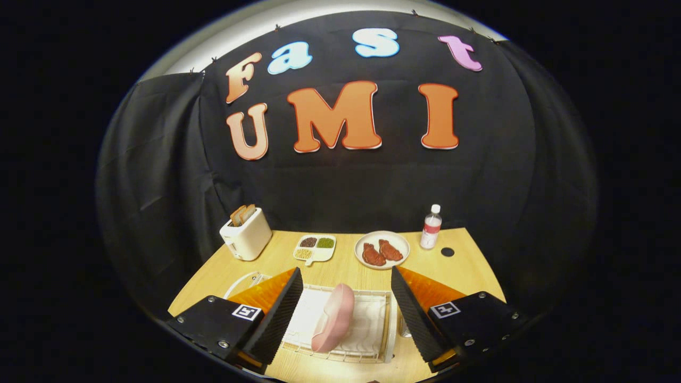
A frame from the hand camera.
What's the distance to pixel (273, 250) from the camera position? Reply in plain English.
Pixel (273, 250) lies at roughly 622 millimetres from the camera.
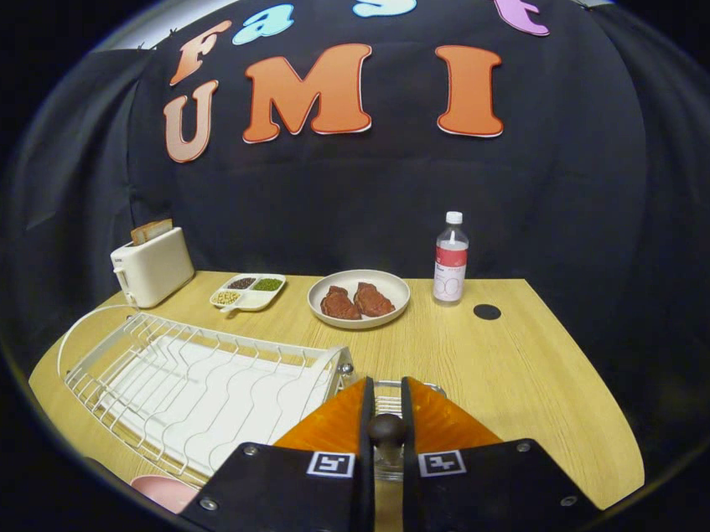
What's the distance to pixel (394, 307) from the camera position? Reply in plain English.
Pixel (394, 307) lies at roughly 471 millimetres from the camera.
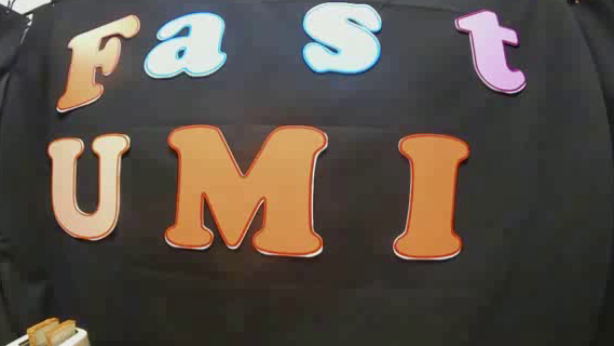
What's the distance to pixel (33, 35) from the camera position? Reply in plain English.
Pixel (33, 35) lies at roughly 861 millimetres from the camera.
